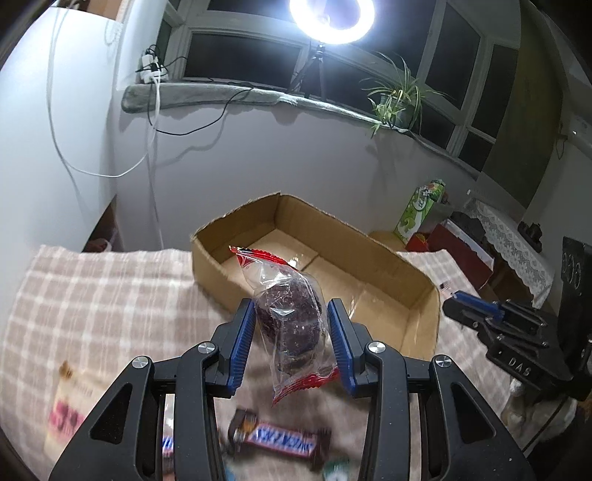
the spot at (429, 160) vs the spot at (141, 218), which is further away spot at (429, 160)
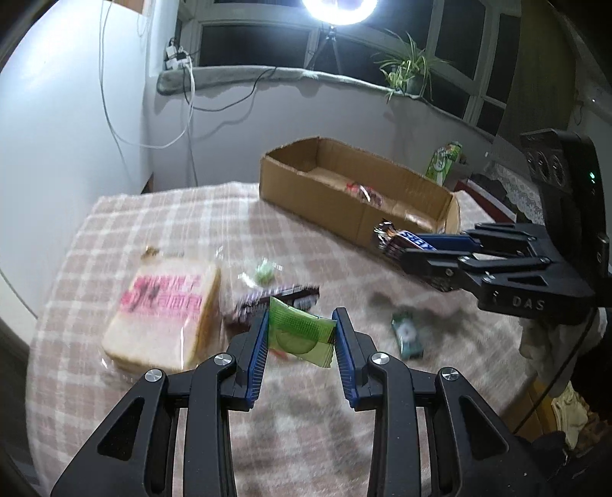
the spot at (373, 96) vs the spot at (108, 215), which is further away spot at (373, 96)
